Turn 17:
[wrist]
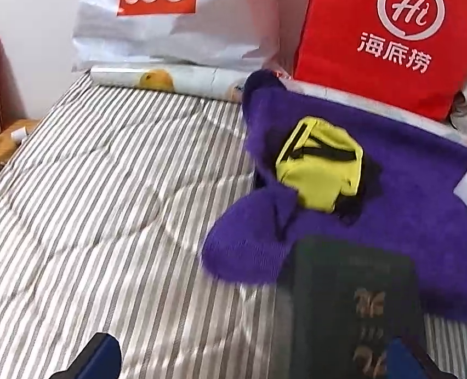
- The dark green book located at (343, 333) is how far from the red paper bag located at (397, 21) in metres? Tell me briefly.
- It comes to 0.363 metres.
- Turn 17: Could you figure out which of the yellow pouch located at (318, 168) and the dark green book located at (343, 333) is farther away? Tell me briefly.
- That's the yellow pouch.
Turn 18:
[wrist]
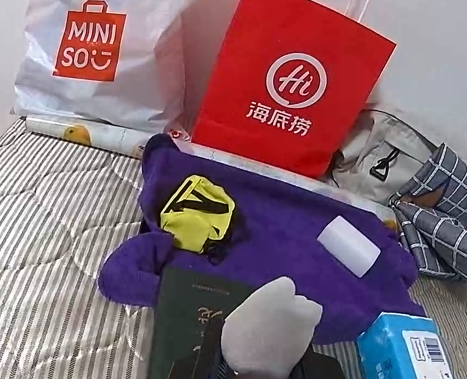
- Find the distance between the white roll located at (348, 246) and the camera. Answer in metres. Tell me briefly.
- It's 0.418 metres away.
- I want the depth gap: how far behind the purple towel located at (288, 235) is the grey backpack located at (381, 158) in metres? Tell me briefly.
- About 0.115 metres.
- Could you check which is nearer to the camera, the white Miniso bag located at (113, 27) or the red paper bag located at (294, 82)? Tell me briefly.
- It looks like the white Miniso bag is nearer.
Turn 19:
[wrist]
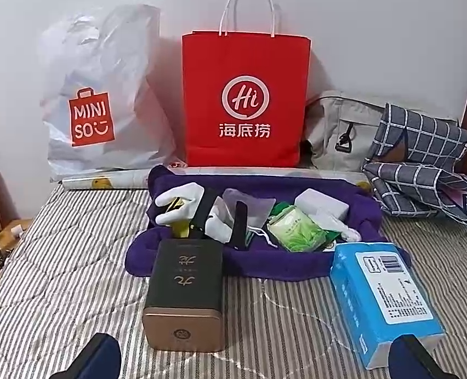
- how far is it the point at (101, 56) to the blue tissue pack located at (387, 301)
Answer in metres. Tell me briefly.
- They're about 0.567 metres apart.
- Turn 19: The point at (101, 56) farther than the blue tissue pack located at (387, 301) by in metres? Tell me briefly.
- Around 0.200 metres deeper.
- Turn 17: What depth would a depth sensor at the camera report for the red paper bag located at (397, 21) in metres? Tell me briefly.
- 0.334 metres, roughly.
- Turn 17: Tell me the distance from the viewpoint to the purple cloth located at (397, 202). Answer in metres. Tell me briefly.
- The purple cloth located at (397, 202) sits about 0.299 metres away.
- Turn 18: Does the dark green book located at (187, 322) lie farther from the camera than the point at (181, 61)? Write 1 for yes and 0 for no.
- 0
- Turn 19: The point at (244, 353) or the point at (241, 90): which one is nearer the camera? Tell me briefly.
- The point at (244, 353).
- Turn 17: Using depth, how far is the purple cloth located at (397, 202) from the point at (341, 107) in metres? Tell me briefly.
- approx 0.119 metres
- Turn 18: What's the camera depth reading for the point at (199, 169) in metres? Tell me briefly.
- The camera is 0.437 metres from the point at (199, 169).
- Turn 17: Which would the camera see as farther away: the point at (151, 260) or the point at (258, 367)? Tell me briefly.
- The point at (151, 260) is more distant.
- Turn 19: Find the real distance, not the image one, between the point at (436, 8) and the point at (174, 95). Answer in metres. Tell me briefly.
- My estimate is 0.647 metres.
